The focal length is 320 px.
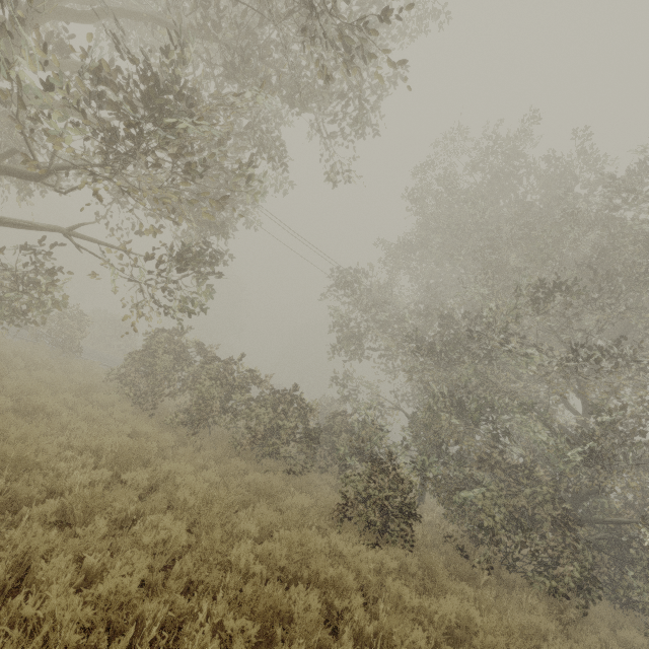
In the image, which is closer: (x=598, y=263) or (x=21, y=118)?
(x=21, y=118)

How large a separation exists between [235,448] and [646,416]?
1269 centimetres

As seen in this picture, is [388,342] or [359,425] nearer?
[359,425]

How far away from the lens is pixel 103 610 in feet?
11.9

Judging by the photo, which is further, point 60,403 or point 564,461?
point 60,403

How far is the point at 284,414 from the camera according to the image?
35.5 feet

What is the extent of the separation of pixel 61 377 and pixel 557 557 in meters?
15.7

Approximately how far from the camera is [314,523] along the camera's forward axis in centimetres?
779

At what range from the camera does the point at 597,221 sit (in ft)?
32.5

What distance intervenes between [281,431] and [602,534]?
9778 mm

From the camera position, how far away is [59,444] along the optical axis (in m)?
6.43

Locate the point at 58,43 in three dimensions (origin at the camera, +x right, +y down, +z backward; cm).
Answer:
(-561, -593, -684)

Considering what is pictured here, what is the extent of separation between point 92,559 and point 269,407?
7647 millimetres

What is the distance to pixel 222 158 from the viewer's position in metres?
6.22

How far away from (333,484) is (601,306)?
9933 millimetres

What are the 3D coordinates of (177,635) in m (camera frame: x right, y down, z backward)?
(-1.70, 3.61, -3.77)

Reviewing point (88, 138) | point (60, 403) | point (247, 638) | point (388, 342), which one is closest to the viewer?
point (247, 638)

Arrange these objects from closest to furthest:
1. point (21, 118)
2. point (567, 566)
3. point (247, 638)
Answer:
point (247, 638), point (21, 118), point (567, 566)

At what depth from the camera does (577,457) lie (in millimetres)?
7203

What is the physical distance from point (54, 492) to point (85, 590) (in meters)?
2.76

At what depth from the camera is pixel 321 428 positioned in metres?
14.2
